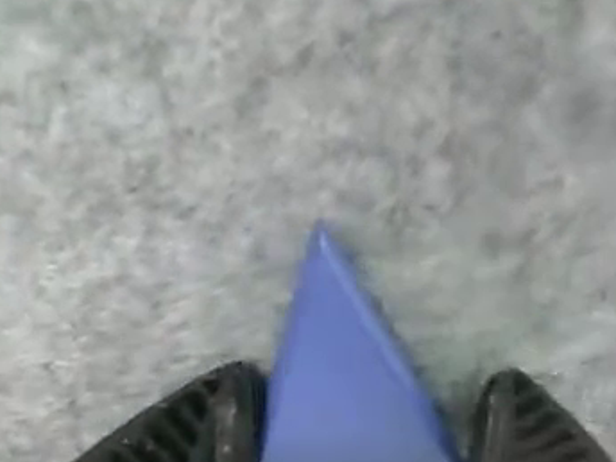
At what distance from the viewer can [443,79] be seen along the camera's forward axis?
0.103 metres

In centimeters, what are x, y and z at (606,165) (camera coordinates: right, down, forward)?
(4.0, -0.9, 10.7)

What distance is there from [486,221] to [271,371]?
3.7 cm

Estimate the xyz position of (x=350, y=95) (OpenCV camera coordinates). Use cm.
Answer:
(0.5, -1.7, 10.3)

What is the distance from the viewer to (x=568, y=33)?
0.101m

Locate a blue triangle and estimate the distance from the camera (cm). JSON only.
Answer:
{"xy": [344, 439], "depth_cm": 11.1}

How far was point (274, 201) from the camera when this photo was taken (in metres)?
0.107

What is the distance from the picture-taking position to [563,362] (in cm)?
11.7

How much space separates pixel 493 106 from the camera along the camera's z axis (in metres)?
0.104

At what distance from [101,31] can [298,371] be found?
0.050 meters

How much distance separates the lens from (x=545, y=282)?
0.370 feet

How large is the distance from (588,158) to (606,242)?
0.013m

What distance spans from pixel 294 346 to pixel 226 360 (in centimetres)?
1.2

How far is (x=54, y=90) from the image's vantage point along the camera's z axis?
0.101 m

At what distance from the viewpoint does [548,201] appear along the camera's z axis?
0.109 meters
